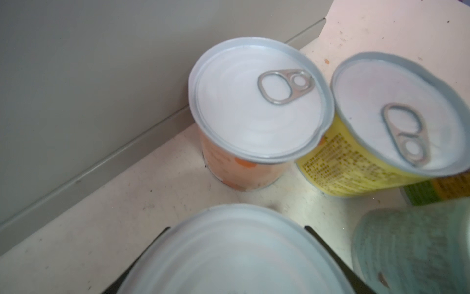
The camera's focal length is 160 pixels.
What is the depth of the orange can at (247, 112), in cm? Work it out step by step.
Physical size ≈ 7.2 cm
Opposite edges: (198, 126), (329, 91)
Size in pixels = √((329 - 198)² + (126 - 91)²) = 136 px
Distance from the camera = focal length × physical size / size in pixels = 160 × 7.2 / 136 = 8.5 cm
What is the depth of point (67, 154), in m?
0.087
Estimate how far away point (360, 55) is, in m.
0.103
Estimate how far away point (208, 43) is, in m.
0.103
